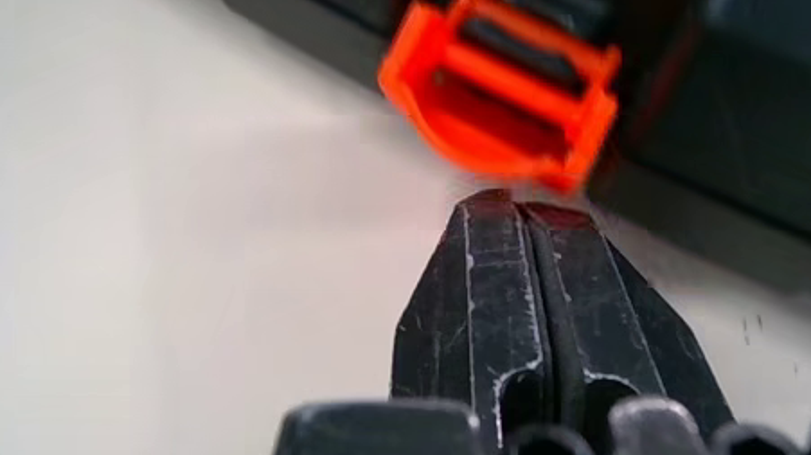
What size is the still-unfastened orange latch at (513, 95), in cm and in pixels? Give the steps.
Real size: about 2.9 cm
Opposite edges: (395, 38), (605, 140)
Size in the image = sqrt((605 - 395)^2 + (140 - 38)^2) = 233 px
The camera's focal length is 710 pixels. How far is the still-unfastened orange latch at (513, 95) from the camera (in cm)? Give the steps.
Distance from the camera = focal length * real size / size in the image = 710 * 2.9 / 233 = 8.8 cm
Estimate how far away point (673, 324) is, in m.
0.071
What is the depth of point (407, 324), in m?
0.071
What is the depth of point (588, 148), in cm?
8.7
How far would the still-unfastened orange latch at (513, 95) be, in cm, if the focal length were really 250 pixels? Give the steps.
Distance from the camera = focal length * real size / size in the image = 250 * 2.9 / 233 = 3.1 cm
